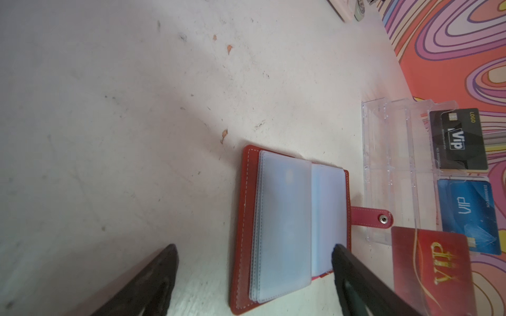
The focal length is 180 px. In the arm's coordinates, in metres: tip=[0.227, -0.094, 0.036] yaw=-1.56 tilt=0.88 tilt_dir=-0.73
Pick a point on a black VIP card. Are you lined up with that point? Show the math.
Black VIP card: at (457, 140)
Spot straight below the gripper: (225, 243)
Gap right in the image ≈ 0.321 m
Gap up in the image ≈ 0.093 m
Image right, in the arm's axes = (cos(yaw), sin(yaw)) = (cos(-1.56), sin(-1.56)) = (0.011, -1.000)
Image up, in the arm's axes = (-sin(yaw), cos(yaw)) = (1.000, 0.011)
Move = gap right * image right + gap up * image up = 0.321 * (0.011, -1.000) + 0.093 * (1.000, 0.011) = (0.097, -0.320) m
New position = tip + move = (0.227, -0.094) + (0.097, -0.320) = (0.324, -0.414) m
Length of the move = sqrt(0.097^2 + (-0.320)^2) = 0.334 m
Lined up (within 0.02 m)? 0.334 >= 0.02, so no
